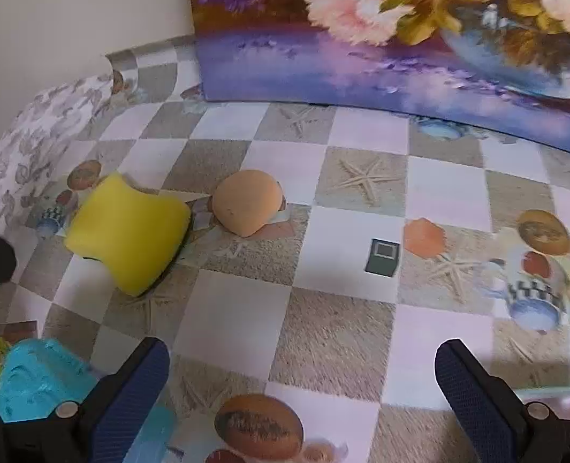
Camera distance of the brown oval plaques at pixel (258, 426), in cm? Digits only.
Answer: 16.5
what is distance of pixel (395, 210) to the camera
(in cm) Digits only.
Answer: 22.2
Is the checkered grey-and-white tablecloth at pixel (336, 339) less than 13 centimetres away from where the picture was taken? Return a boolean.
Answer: False
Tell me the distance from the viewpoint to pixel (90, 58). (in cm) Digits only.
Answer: 42.2
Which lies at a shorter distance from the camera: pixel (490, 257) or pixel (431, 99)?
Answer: pixel (490, 257)
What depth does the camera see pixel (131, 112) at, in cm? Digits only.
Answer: 34.7
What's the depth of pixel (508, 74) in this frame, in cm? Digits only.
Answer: 21.0
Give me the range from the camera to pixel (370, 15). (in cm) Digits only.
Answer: 22.1
